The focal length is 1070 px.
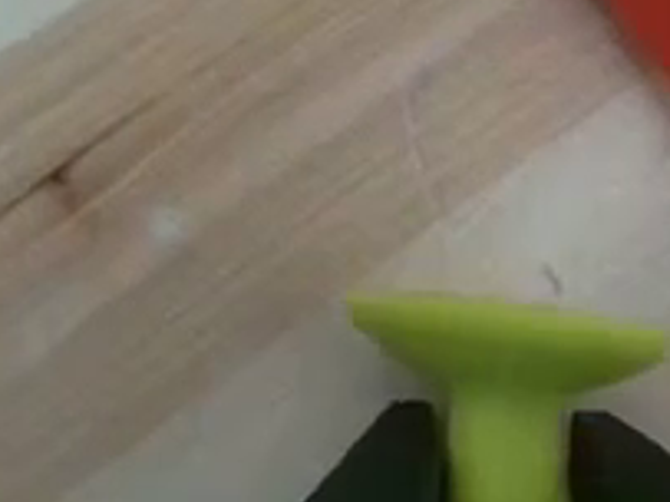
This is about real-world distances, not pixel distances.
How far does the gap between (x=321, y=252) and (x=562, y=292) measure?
0.026 m

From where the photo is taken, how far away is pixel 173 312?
0.362 feet

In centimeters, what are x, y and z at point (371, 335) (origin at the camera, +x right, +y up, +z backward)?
(0.4, -0.8, -10.8)

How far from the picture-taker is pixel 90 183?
0.361ft

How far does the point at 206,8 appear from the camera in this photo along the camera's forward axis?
0.365 ft

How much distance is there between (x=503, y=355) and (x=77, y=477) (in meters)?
0.044

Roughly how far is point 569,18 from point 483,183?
20mm

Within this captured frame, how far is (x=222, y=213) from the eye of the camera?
11.1 centimetres

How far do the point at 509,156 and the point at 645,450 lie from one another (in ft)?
0.115

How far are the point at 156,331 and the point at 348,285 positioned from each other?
2.0 centimetres

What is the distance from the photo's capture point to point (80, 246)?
110mm

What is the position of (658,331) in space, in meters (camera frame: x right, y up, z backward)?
(0.034, -0.009, -0.112)

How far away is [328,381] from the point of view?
0.111 meters

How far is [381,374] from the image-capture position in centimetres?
11.1

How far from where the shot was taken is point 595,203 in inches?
4.46

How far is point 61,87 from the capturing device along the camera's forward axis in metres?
0.110

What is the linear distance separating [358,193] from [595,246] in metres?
0.026

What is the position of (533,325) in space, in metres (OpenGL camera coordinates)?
(0.019, -0.007, -0.102)
